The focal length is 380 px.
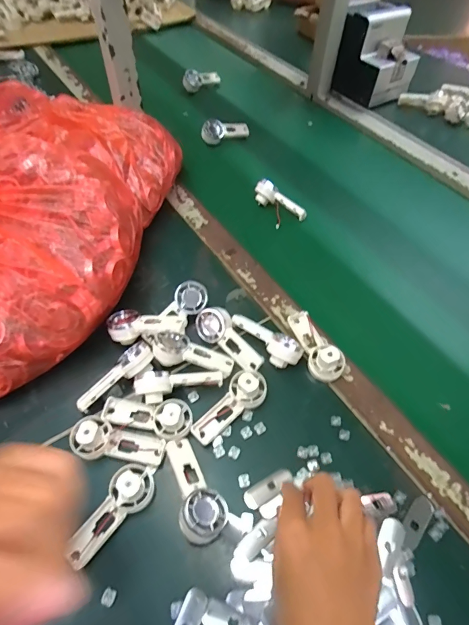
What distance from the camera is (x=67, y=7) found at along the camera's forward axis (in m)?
0.982

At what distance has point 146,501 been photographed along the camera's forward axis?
35.3cm

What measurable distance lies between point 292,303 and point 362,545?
29.1 cm

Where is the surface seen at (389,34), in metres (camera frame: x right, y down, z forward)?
(0.299, -0.539, 0.743)

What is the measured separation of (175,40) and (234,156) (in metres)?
0.610

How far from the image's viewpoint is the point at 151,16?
40.55 inches

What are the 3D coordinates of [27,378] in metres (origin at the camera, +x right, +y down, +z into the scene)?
(-0.221, 0.070, 0.409)

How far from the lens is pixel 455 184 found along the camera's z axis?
667 mm

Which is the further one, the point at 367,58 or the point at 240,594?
the point at 367,58

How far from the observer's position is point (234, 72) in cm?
121.9

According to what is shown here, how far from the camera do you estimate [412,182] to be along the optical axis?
70.6cm

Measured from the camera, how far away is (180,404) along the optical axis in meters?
0.402

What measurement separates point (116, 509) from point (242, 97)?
4.319ft

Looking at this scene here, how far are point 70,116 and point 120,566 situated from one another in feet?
1.993

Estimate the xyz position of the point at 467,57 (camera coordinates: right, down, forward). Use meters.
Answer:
(1.129, -1.237, 1.863)

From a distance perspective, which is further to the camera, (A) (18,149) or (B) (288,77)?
(B) (288,77)

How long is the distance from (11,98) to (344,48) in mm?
636

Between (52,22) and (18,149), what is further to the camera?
(52,22)

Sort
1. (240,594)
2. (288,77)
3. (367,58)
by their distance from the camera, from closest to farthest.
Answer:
1. (240,594)
2. (367,58)
3. (288,77)

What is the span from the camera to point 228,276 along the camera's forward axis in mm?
527

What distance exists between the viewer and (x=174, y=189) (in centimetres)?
62.6

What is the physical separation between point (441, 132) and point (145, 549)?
0.903m

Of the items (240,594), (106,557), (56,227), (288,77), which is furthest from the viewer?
(288,77)
